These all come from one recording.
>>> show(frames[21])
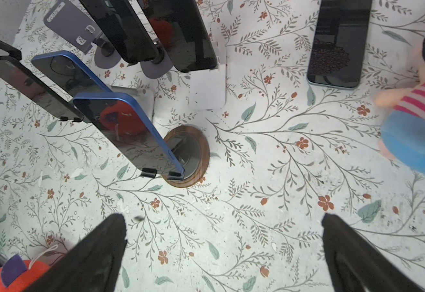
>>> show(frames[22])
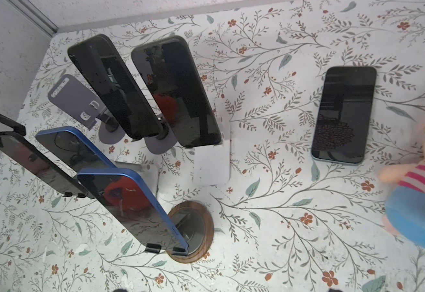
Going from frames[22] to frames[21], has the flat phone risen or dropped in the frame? risen
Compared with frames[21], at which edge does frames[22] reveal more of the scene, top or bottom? top
